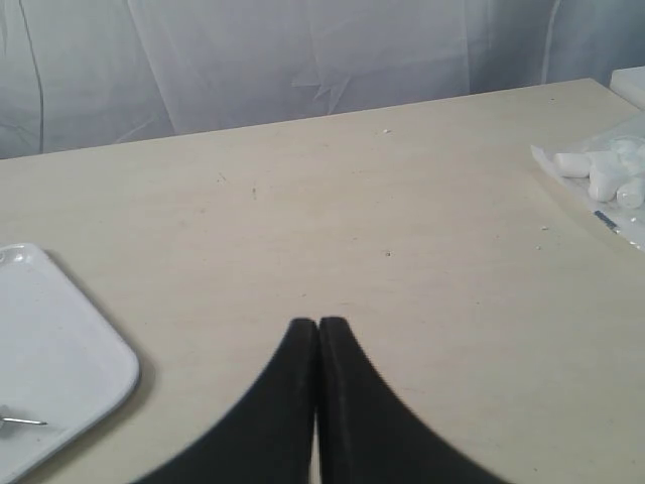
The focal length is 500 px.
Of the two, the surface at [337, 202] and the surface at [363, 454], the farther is the surface at [337, 202].
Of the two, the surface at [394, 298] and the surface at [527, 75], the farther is the surface at [527, 75].
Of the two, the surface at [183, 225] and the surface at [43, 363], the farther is the surface at [183, 225].
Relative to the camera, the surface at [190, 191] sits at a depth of 54.7 centimetres.
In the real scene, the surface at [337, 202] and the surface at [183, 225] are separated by 15.3 centimetres, point to point.
